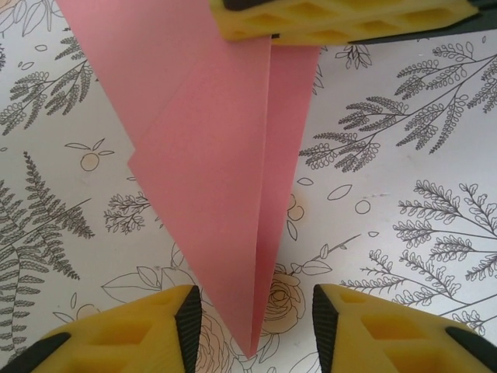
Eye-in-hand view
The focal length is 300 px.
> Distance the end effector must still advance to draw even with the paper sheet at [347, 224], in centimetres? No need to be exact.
4
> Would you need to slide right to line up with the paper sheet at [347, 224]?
Yes.
